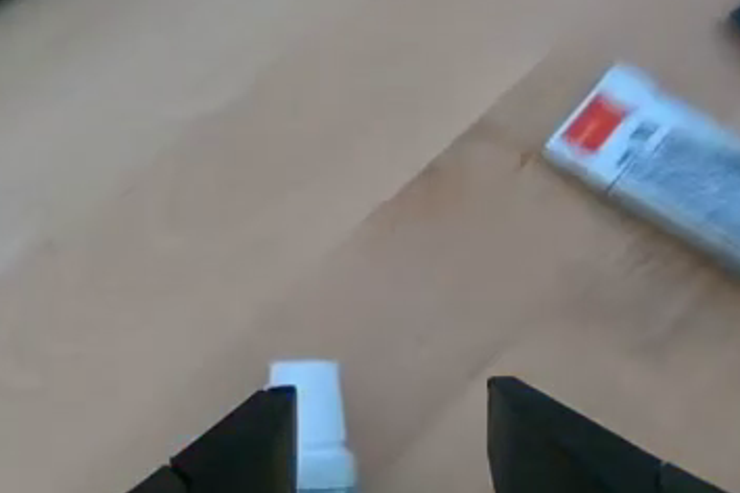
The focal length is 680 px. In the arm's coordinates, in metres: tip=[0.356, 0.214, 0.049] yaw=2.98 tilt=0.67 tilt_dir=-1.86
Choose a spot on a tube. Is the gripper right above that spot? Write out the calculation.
Tube: at (638, 143)
Spot straight below the gripper: (352, 430)
Error right in the image ≈ 0.080 m
Error up in the image ≈ 0.076 m
Image right, in the arm's axes = (cos(yaw), sin(yaw)) = (cos(2.98), sin(2.98)) = (-0.987, 0.161)
Image up, in the arm's axes = (-sin(yaw), cos(yaw)) = (-0.161, -0.987)
Move = error right * image right + error up * image up = 0.080 * (-0.987, 0.161) + 0.076 * (-0.161, -0.987) = (-0.091, -0.062) m
New position = tip + move = (0.356, 0.214) + (-0.091, -0.062) = (0.265, 0.152) m
Length of the move = sqrt((-0.091)^2 + (-0.062)^2) = 0.110 m
Lined up (within 0.02 m)? 0.110 >= 0.02, so no
